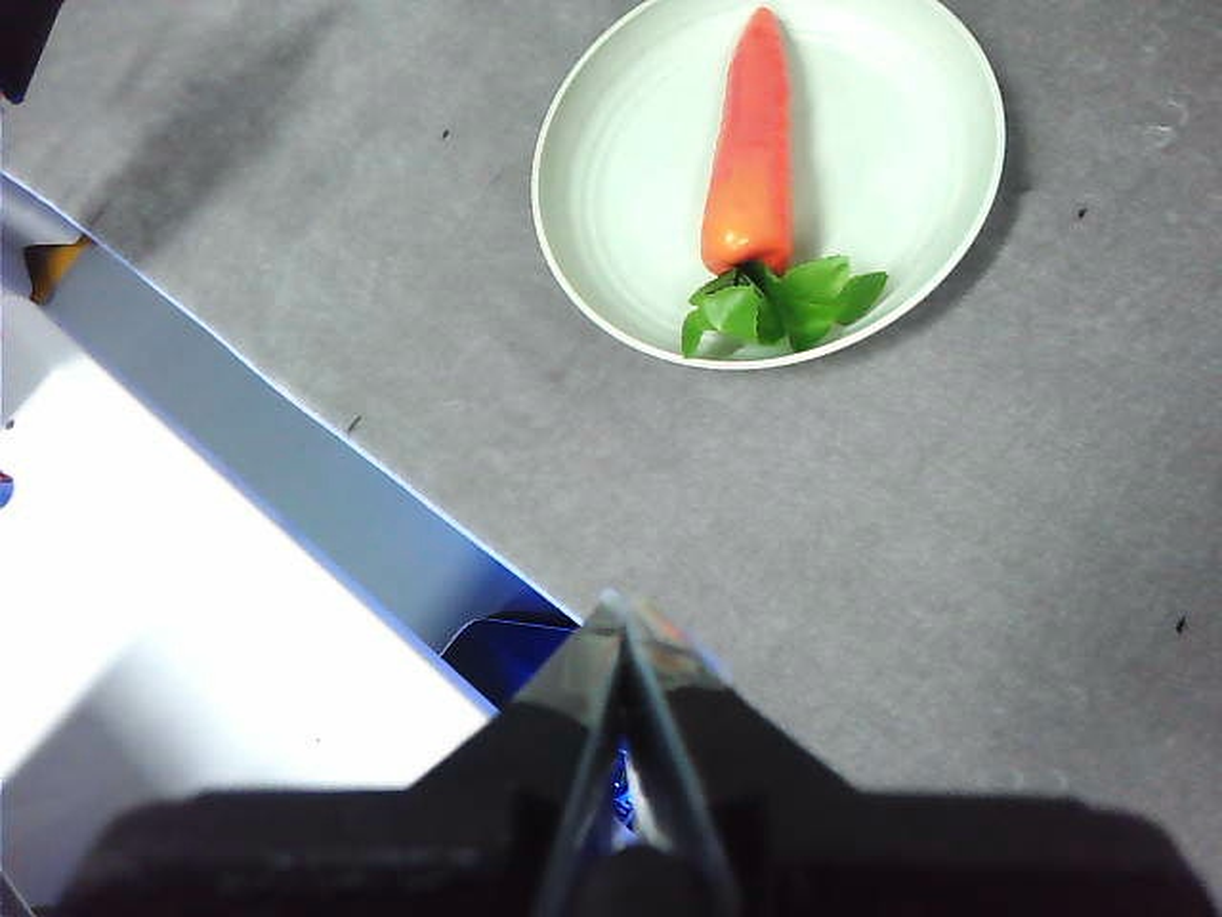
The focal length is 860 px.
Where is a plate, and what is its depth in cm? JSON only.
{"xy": [898, 115], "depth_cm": 38.2}
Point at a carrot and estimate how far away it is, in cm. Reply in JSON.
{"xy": [749, 209], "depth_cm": 34.8}
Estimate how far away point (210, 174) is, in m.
0.478
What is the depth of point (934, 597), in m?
0.326
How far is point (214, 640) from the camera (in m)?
0.411
